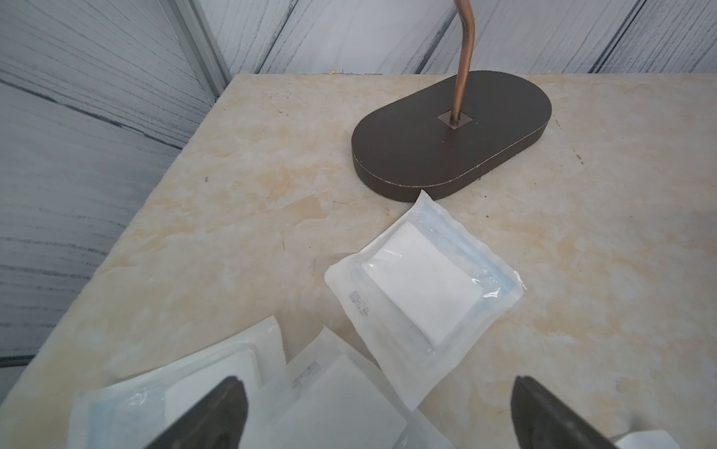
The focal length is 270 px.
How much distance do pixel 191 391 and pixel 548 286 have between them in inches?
9.06

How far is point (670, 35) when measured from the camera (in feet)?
1.041

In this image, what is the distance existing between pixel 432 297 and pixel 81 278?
306 millimetres

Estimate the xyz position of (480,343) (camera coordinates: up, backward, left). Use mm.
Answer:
(-68, -162, -75)

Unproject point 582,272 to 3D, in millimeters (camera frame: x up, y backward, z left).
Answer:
(-31, -183, -156)

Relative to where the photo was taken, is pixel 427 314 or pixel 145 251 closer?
pixel 427 314

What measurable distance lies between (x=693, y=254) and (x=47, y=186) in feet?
1.658

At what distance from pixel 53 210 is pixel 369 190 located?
0.266 m

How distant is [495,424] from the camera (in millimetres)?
139

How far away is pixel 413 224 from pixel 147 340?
0.631ft

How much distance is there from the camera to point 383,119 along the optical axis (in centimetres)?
27.8

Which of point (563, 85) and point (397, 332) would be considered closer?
point (397, 332)

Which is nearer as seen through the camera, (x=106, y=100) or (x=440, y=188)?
(x=440, y=188)

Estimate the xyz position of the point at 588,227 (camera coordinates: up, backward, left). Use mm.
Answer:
(-2, -203, -177)

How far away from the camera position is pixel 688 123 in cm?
26.5

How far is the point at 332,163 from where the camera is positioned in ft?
0.867

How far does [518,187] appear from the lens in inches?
9.04

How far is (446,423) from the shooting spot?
0.142m

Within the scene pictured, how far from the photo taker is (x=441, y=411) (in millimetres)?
145

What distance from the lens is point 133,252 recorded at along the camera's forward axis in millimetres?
221

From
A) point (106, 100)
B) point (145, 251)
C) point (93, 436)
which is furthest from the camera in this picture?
point (106, 100)

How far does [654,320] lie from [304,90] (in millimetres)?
377

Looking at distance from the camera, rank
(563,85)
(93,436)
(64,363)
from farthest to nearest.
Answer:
1. (563,85)
2. (64,363)
3. (93,436)
